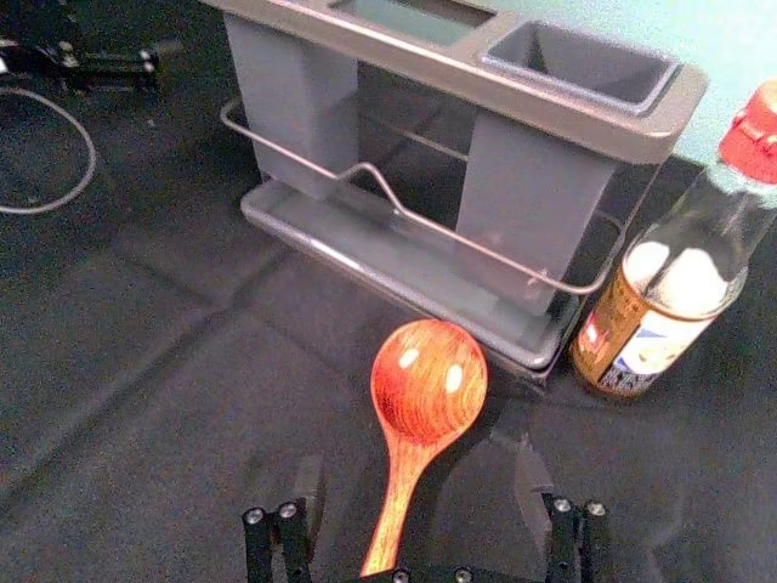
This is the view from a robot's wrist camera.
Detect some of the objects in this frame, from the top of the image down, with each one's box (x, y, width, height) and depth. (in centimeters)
1. gray utensil holder: [225, 13, 133, 185]; 25.1 cm
2. gray utensil holder: [456, 22, 220, 293]; 20.6 cm
3. glass bottle: [572, 79, 205, 319]; 19.1 cm
4. wooden spoon: [362, 319, 125, 258]; 25.7 cm

